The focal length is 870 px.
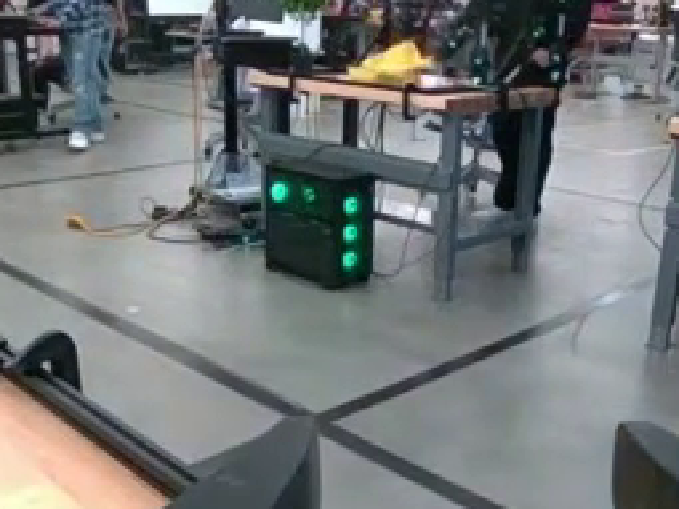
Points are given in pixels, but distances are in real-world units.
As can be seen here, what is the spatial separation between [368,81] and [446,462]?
5.793 feet

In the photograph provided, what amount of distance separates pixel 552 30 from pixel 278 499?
374.1 cm

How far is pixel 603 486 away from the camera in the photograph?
7.315 feet

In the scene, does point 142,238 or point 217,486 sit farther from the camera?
point 142,238

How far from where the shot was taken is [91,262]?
3968 mm

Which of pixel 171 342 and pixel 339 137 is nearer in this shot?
pixel 171 342

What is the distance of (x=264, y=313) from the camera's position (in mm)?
3404

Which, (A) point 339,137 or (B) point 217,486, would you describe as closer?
(B) point 217,486

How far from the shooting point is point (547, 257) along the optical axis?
4173mm

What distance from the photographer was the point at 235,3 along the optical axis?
4160 millimetres

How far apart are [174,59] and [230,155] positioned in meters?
2.040

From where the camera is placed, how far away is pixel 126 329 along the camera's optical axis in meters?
3.220

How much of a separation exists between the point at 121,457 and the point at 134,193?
14.974 feet

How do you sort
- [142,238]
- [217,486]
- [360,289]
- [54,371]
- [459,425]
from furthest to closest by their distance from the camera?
1. [142,238]
2. [360,289]
3. [459,425]
4. [54,371]
5. [217,486]

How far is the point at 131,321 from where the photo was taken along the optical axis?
10.835ft

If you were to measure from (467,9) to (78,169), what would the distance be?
292.9cm

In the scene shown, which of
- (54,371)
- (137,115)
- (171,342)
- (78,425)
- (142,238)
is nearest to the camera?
(78,425)

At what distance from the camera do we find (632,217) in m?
4.888

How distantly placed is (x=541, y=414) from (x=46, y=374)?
6.795 feet

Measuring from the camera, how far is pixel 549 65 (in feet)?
12.098

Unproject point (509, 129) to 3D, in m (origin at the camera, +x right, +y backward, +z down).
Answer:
(0.773, -3.928, -0.558)

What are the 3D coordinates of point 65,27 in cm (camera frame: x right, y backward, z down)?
(-162.4, -531.8, -133.4)

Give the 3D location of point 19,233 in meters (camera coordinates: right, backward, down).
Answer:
(-1.573, -4.346, -0.097)
